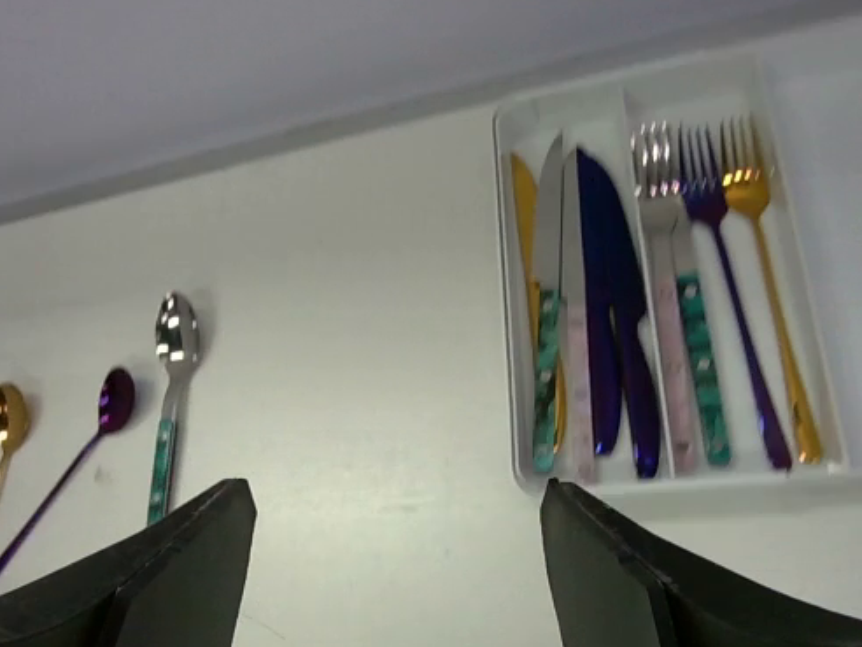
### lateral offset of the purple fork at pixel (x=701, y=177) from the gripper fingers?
right: 18.6 centimeters

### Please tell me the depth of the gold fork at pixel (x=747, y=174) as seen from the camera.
41.4 centimeters

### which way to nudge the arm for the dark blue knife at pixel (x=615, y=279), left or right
right

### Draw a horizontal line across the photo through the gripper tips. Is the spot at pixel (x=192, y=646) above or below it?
below

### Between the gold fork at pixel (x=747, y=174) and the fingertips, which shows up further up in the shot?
the gold fork at pixel (x=747, y=174)

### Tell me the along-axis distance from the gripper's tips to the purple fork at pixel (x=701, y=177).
29.6 centimeters

